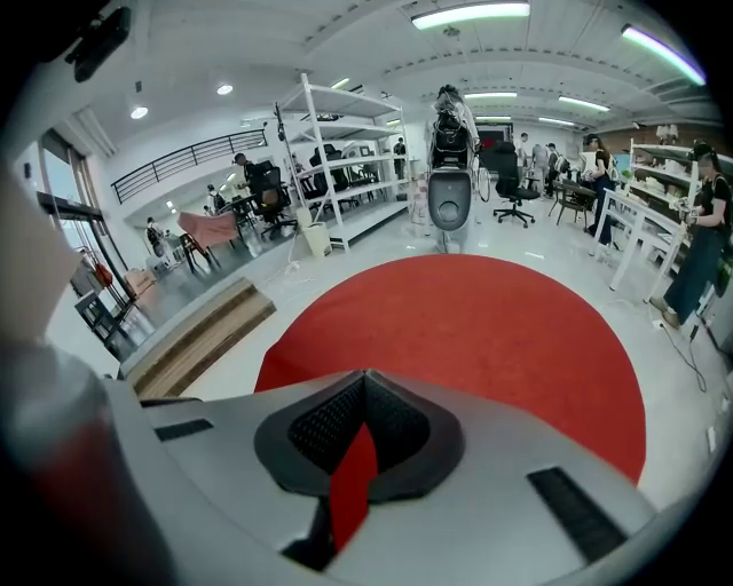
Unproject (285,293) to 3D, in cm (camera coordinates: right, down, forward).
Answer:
(-75.5, 4.6, 151.1)

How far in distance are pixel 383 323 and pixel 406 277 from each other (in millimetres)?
107

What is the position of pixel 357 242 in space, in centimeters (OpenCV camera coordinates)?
(-12.1, -59.3, 215.5)

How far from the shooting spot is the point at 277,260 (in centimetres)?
186.5

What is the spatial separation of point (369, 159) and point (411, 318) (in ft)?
7.495

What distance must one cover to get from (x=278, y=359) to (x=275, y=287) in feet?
5.396

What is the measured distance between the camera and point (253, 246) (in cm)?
205.9

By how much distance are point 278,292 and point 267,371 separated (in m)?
1.530

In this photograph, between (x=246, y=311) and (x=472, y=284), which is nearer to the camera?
(x=472, y=284)

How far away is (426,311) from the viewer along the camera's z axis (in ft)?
0.746

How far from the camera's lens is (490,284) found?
23.8cm

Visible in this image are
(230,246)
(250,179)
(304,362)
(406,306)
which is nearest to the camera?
(304,362)

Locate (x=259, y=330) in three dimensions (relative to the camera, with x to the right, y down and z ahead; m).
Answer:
(-0.831, 0.321, 1.187)

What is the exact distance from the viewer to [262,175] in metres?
2.039

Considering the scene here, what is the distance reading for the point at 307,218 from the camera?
74.02 inches

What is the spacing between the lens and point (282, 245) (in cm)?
187.0

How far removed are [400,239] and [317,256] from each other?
1.004 m

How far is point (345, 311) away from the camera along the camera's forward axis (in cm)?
26.1

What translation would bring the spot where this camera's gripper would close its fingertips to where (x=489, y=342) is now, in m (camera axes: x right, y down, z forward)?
(0.146, 0.009, 0.061)

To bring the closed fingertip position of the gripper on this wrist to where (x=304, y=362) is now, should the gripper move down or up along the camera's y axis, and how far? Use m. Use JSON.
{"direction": "down", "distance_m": 0.041}

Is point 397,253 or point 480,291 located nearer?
point 480,291

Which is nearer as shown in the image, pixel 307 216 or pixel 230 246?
pixel 307 216

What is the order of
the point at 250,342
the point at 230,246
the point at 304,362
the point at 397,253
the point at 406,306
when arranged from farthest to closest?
1. the point at 230,246
2. the point at 397,253
3. the point at 250,342
4. the point at 406,306
5. the point at 304,362

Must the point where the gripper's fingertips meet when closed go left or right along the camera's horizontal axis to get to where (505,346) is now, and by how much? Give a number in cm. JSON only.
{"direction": "right", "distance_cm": 16.2}

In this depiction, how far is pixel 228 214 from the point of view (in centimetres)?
181.4

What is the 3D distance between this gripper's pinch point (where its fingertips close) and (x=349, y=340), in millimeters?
112

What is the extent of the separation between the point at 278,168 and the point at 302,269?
1706mm
